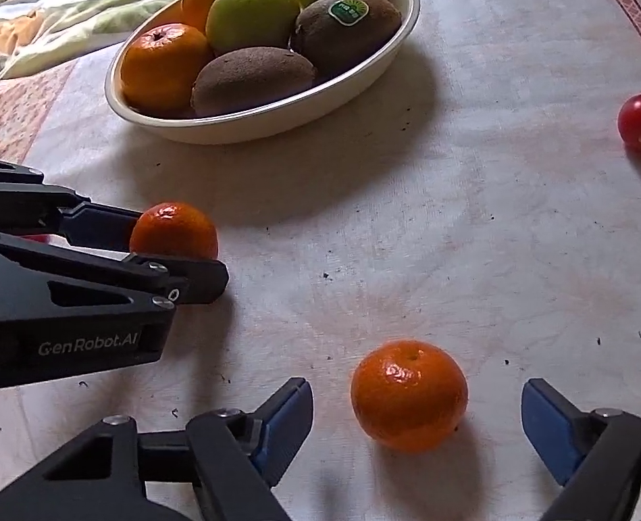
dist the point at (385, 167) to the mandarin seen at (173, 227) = 104 mm
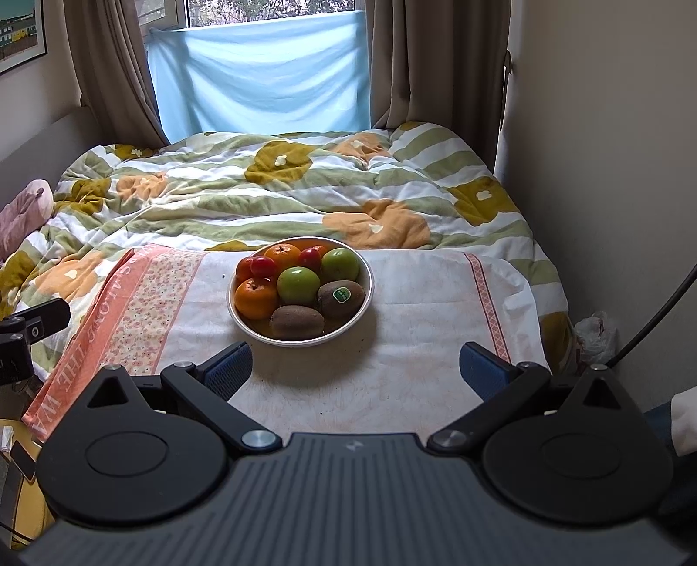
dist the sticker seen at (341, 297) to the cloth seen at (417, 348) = 116 mm
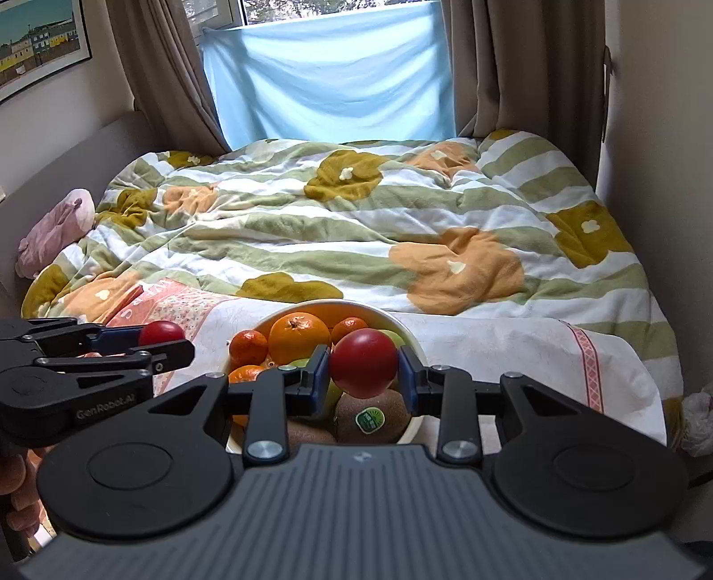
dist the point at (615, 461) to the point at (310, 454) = 60 mm
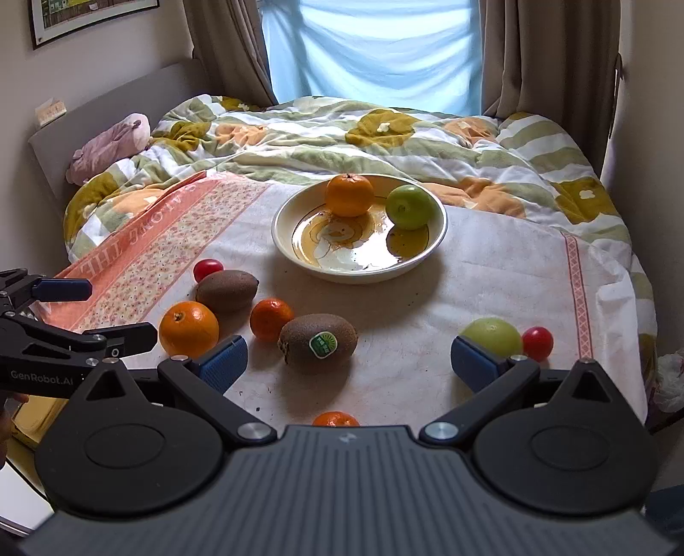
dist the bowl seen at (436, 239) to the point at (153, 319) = 323 mm
